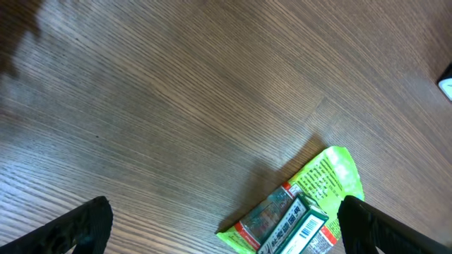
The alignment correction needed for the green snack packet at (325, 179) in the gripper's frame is 12.1 cm right and 10.7 cm down.
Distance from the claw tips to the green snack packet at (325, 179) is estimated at 22.2 cm.
